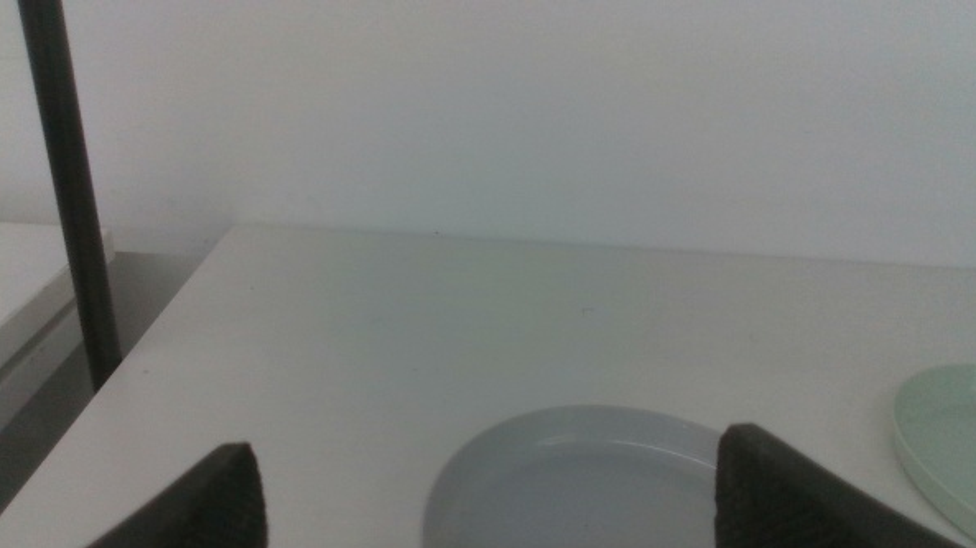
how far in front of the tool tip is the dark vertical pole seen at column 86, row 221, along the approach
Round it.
29 cm

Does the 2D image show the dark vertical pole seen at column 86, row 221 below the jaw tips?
no

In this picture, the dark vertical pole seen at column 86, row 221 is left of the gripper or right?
left

